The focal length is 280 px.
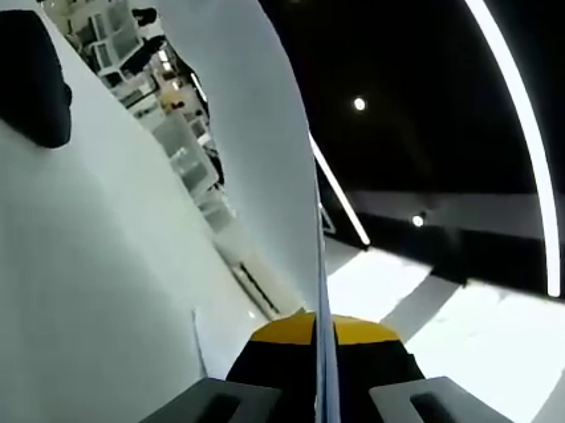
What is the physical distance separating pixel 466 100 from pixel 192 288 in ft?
7.819

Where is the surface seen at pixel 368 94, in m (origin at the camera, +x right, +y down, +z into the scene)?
(0.928, -1.282, 2.792)

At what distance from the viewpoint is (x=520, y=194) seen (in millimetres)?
1773

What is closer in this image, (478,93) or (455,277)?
(478,93)

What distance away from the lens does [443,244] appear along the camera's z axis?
3165 mm

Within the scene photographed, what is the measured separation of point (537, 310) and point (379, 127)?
2.787 meters

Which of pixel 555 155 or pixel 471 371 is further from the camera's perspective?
pixel 471 371

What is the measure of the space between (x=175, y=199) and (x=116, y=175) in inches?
15.29

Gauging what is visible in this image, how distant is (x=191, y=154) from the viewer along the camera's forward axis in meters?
1.048

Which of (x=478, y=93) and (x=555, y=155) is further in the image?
(x=478, y=93)

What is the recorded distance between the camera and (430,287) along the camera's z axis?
3.284m

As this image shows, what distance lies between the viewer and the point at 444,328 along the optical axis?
2.559 meters

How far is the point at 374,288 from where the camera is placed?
152.66 inches

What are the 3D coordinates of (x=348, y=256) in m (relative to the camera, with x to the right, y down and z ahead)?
(1.218, 0.861, 5.131)

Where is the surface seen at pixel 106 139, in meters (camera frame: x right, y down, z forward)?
(-0.236, -0.086, 0.310)

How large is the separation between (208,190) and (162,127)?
404 millimetres

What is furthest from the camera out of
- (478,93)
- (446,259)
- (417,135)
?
(446,259)

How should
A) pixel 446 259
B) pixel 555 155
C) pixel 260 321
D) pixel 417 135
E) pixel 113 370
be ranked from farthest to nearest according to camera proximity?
pixel 446 259 → pixel 417 135 → pixel 555 155 → pixel 260 321 → pixel 113 370

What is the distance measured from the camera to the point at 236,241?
0.861 m

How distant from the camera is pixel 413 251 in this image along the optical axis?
387.6 cm

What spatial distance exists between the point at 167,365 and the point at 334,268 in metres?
5.038

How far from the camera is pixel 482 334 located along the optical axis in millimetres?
2160

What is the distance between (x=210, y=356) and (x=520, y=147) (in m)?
2.418
